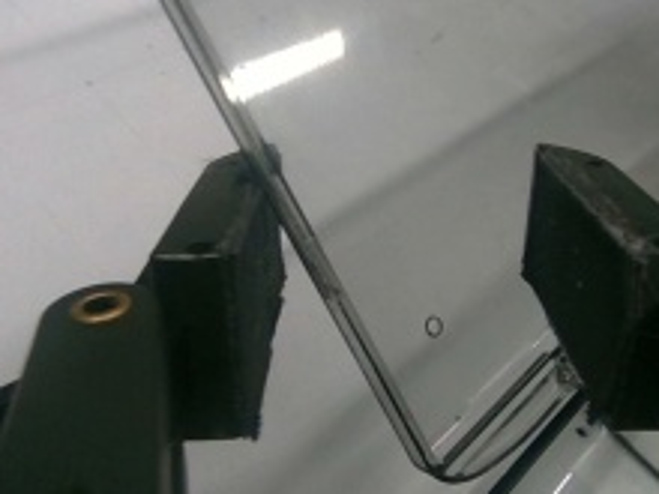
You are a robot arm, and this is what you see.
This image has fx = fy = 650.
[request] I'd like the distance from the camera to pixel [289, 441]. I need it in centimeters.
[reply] Around 13.6 centimeters.
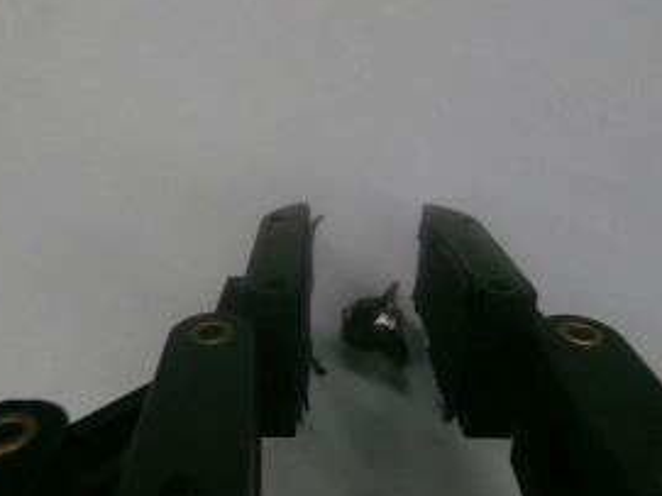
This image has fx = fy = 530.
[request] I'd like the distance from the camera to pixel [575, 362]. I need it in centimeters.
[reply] Around 6.5 centimeters.
